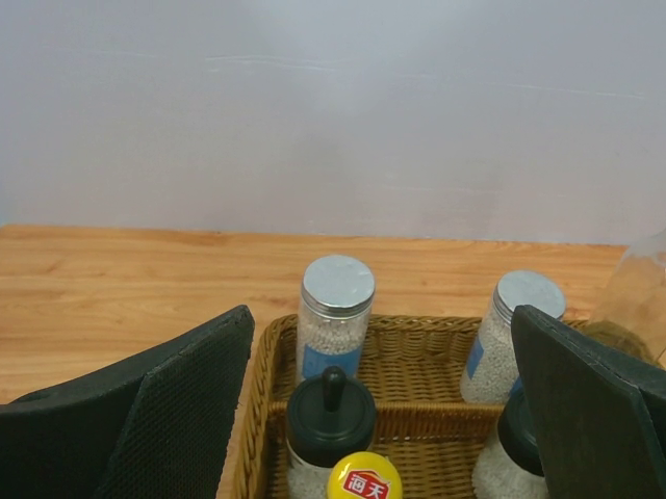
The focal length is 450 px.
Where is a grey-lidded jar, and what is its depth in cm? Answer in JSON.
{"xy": [337, 280], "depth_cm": 34.8}
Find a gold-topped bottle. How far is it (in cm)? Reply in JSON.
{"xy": [656, 290], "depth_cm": 35.0}
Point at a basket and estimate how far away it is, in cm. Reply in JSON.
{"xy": [432, 428], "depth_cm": 40.6}
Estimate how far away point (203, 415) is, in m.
0.105
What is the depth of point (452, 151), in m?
0.588
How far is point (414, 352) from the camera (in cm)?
47.8
